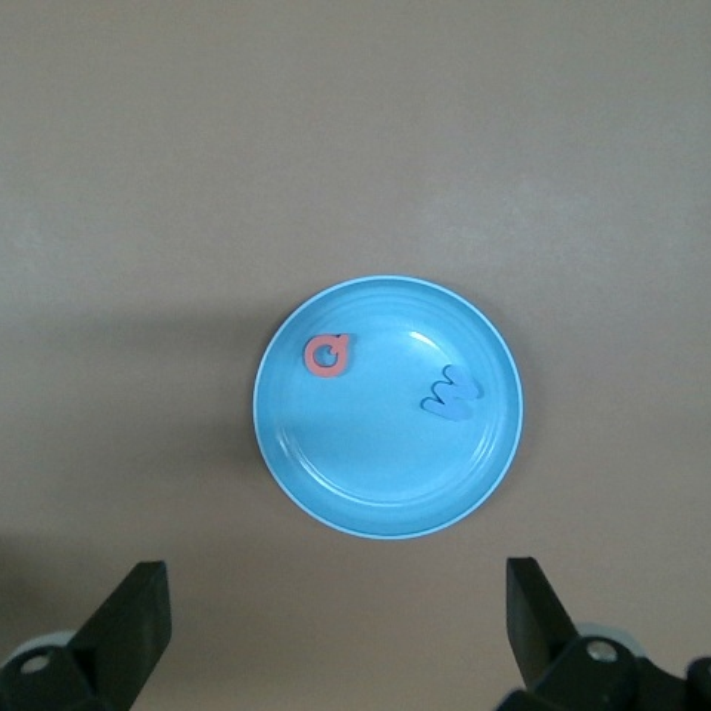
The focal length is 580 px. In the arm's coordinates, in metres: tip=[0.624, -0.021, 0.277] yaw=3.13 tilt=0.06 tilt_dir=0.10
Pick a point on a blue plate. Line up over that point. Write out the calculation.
Blue plate: pixel (388, 489)
Spot straight below the gripper: (381, 391)
Error right in the picture ≈ 0.006 m
Error up in the picture ≈ -0.076 m
Picture right, in the arm's axes = (cos(yaw), sin(yaw)) = (cos(3.13), sin(3.13)) = (-1.000, 0.012)
Picture up, in the arm's axes = (-sin(yaw), cos(yaw)) = (-0.012, -1.000)
Move = error right × picture right + error up × picture up = 0.006 × (-1.000, 0.012) + (-0.076) × (-0.012, -1.000) = (-0.005, 0.076) m
Goal = tip + move = (0.624, -0.021) + (-0.005, 0.076) = (0.619, 0.055) m
Distance to move = √((-0.005)² + 0.076²) = 0.076 m
Lined up to begin with (within 0.02 m)? 0.076 ≥ 0.02, so no
